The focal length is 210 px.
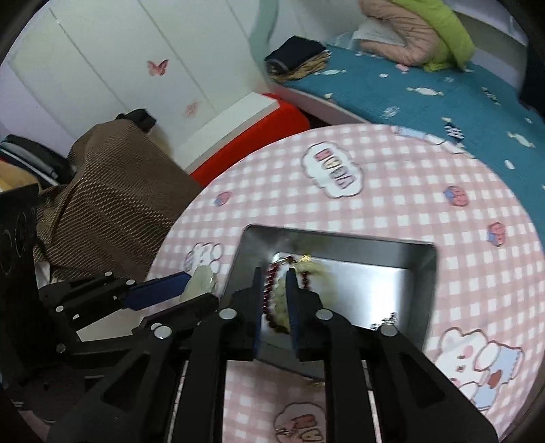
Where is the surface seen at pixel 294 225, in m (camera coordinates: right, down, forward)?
(0.024, 0.004, 0.226)

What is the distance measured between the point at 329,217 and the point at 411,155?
13.2 cm

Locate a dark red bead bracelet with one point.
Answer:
(267, 290)

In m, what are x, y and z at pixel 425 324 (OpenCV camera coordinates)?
(0.094, 0.064, 0.092)

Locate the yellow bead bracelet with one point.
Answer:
[283,300]

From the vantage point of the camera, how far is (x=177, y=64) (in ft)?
2.651

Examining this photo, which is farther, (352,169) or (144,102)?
(144,102)

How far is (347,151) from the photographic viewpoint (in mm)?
244

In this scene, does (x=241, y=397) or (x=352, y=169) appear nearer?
(x=241, y=397)

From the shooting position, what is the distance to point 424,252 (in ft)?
0.382

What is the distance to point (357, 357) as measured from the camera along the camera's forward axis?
53mm

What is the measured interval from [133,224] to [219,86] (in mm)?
955

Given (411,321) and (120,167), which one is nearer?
(411,321)

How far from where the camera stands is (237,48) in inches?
35.05

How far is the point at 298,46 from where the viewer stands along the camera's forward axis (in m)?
0.845

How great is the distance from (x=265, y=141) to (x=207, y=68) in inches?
22.29

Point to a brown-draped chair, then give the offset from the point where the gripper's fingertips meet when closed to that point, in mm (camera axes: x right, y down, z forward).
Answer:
[112,204], offset (-431, -82, 319)

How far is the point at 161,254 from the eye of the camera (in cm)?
29.3

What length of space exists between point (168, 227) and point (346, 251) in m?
0.560

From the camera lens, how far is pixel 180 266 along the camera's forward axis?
26.5cm
